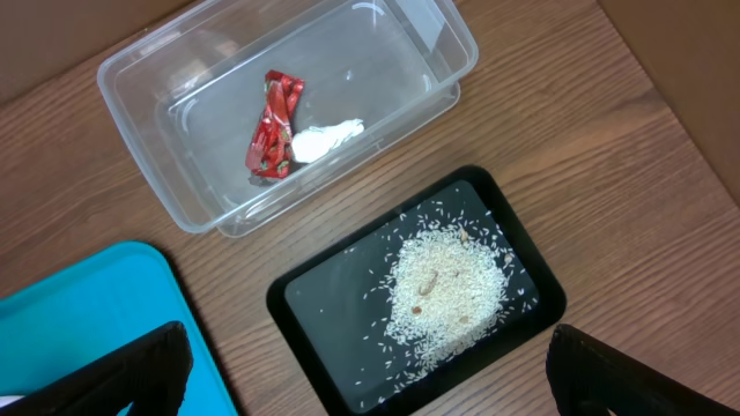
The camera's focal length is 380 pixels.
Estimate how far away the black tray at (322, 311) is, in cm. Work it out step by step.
Physical size ≈ 28.5 cm
Edges: (304, 370), (527, 235)
Size in pixels = √((527 - 304)² + (370 - 235)²) = 261 px
Depth = focal length · physical size / size in pixels = 380 · 28.5 / 261 = 41.5 cm
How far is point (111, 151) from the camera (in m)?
0.44
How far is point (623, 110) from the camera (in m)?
0.44
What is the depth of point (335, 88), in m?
0.44
